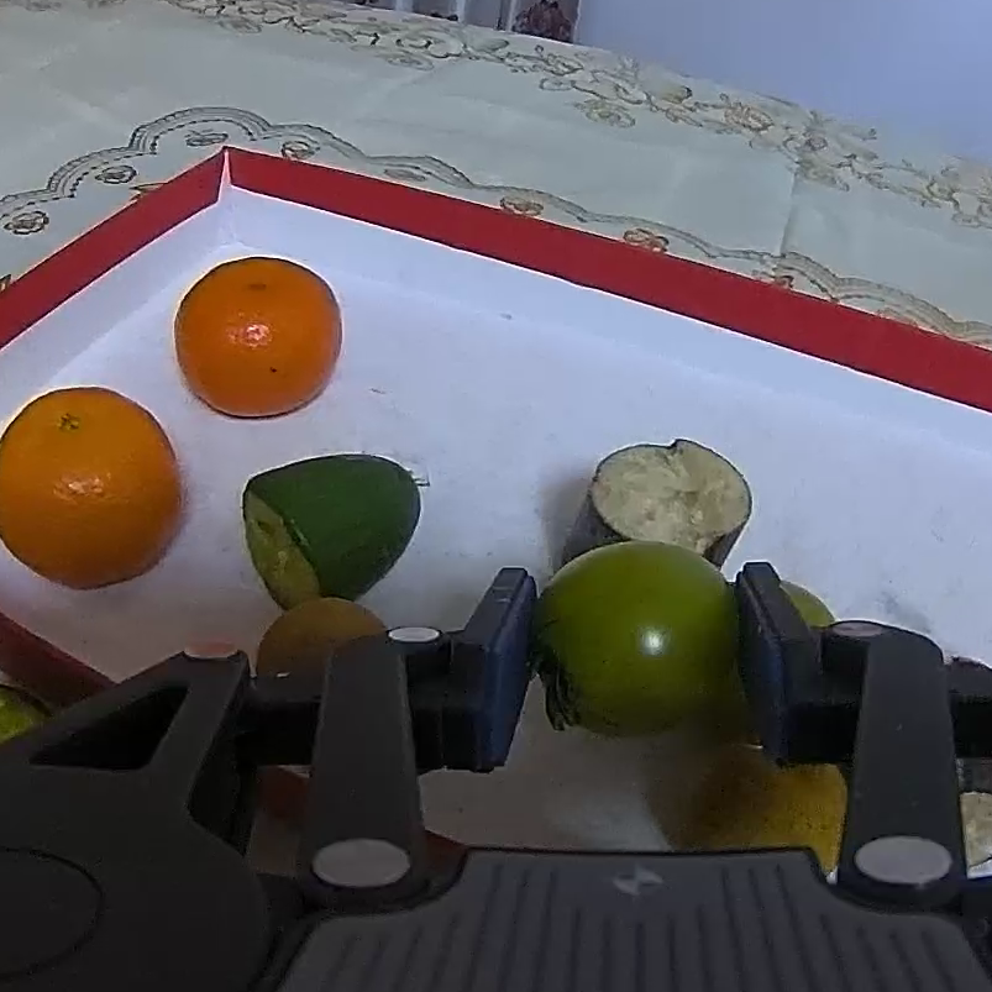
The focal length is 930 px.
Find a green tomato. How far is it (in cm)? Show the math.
Position in the image: (639, 620)
Edges: (636, 542), (636, 734)
Apparent size = 734 − 542 = 192 px
Physical size ≈ 2.8 cm
Depth = focal length × physical size / apparent size = 930 × 2.8 / 192 = 13.6 cm
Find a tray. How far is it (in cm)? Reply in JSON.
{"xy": [920, 471], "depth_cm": 27.1}
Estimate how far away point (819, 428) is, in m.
0.28
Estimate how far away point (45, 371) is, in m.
0.22
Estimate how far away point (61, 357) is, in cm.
22.8
